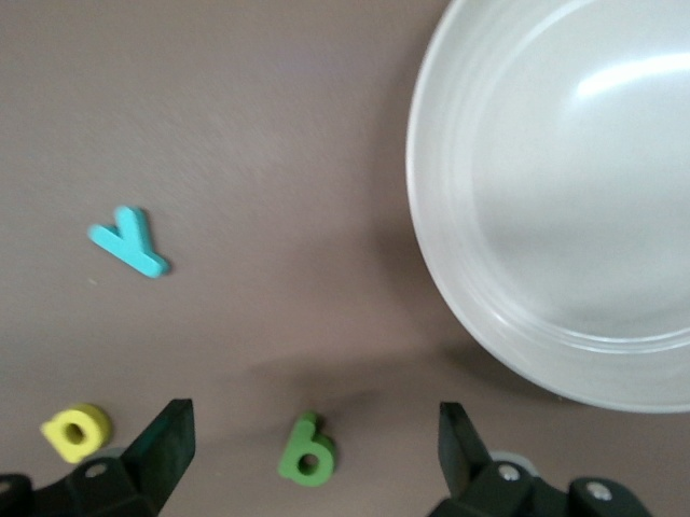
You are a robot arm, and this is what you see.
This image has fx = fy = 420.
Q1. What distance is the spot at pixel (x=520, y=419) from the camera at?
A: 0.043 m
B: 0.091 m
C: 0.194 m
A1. C

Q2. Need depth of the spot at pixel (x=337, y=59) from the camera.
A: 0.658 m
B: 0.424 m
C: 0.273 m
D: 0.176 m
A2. D

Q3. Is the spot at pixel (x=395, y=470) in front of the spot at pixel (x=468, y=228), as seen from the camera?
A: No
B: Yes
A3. A

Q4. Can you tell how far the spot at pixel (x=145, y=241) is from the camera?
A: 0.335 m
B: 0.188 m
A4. B

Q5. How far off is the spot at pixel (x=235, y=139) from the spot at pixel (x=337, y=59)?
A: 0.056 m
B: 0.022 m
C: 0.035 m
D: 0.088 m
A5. A

